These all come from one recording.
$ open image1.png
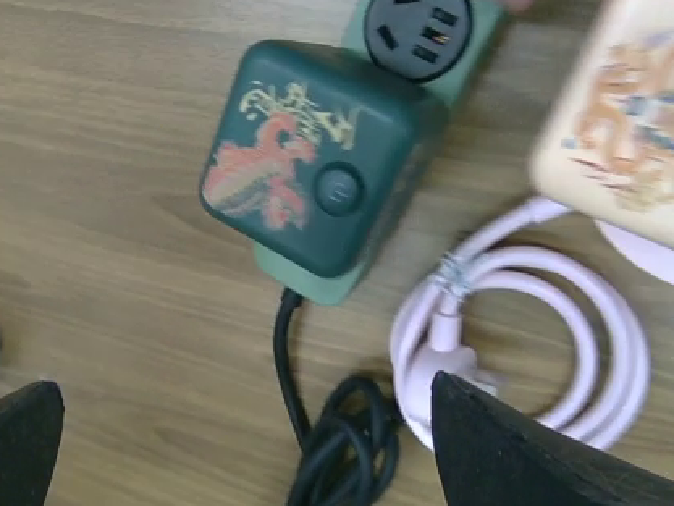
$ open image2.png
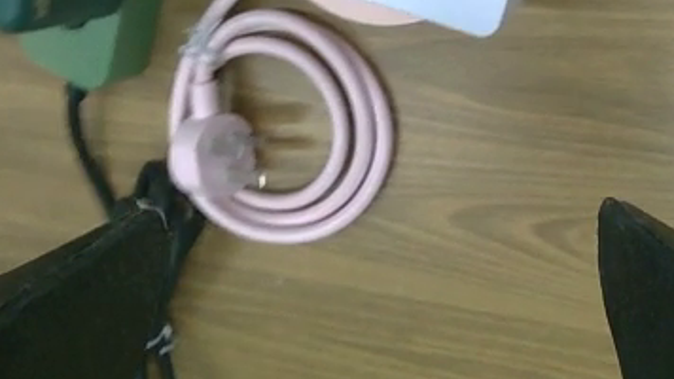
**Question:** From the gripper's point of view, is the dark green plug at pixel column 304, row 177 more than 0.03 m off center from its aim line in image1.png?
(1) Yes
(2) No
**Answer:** (2)

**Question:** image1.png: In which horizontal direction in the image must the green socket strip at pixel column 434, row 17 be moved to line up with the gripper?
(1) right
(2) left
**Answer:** (2)

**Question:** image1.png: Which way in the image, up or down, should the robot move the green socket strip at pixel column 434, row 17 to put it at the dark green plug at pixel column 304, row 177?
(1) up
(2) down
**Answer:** (2)

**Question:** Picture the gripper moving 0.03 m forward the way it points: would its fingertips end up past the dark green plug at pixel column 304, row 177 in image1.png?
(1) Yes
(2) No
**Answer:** (2)

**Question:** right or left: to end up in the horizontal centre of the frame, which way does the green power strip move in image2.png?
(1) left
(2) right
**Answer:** (2)

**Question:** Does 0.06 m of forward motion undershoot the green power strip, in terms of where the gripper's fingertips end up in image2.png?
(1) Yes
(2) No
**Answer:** (1)

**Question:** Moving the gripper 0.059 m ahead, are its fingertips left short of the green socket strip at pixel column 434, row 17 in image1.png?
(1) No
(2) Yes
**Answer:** (2)

